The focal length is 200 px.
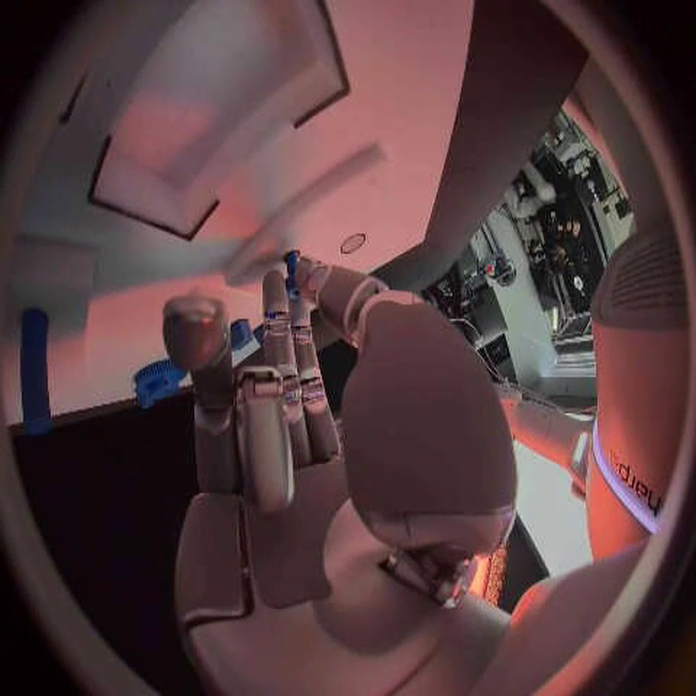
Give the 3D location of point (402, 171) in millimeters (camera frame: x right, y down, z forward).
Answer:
(38, -88, 101)

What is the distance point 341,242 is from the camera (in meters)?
0.139

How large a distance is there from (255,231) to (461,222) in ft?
0.853

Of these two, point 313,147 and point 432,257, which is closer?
point 313,147

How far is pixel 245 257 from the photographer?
0.340 ft

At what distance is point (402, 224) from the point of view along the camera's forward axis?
161 millimetres

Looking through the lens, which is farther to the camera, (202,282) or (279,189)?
(202,282)

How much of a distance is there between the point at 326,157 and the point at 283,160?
0.82 inches

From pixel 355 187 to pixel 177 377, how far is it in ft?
0.714

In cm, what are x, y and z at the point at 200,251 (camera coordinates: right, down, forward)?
(-7.4, -4.0, 8.2)

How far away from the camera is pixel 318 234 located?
11.6 cm

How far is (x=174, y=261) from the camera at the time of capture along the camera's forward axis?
74 mm

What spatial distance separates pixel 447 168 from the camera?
0.362 ft

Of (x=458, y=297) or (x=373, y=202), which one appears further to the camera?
(x=458, y=297)

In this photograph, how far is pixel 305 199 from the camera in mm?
90

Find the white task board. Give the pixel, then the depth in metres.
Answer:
(218, 274), 0.104 metres

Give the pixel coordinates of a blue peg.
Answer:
[35,389]

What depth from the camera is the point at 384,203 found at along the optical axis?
0.406 feet

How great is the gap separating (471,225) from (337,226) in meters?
0.256
